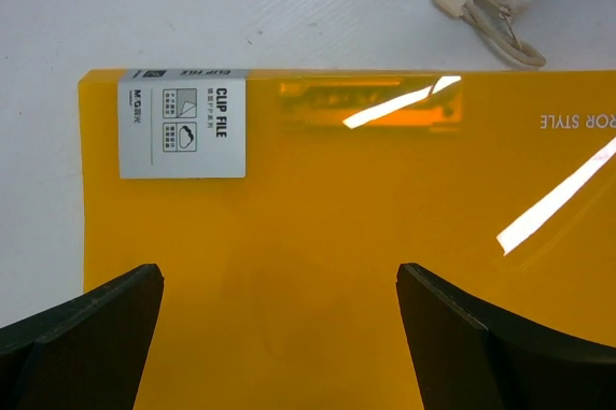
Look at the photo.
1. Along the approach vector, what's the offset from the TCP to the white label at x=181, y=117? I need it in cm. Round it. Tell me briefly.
The axial distance from the jaws to the white label at x=181, y=117 is 10 cm.
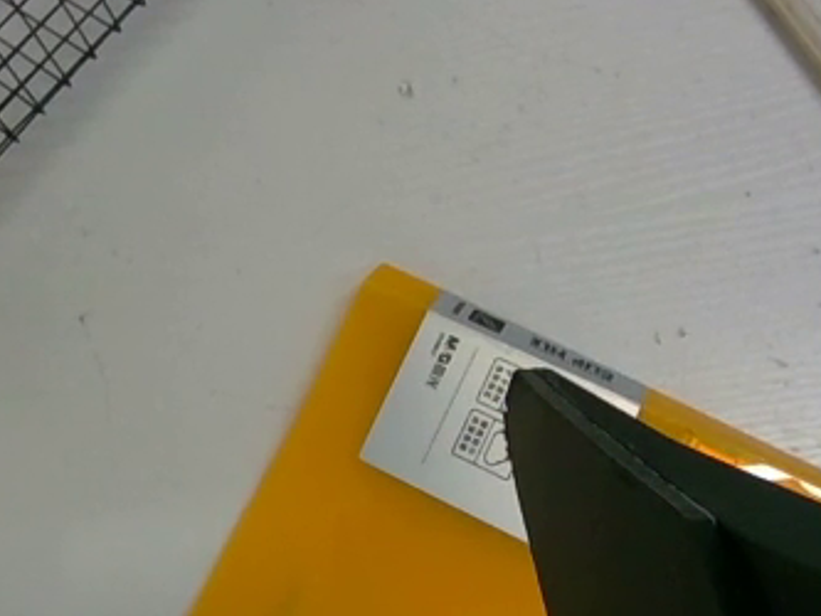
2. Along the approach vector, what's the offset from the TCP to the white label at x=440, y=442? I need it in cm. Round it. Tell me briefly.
The axial distance from the jaws to the white label at x=440, y=442 is 7 cm.
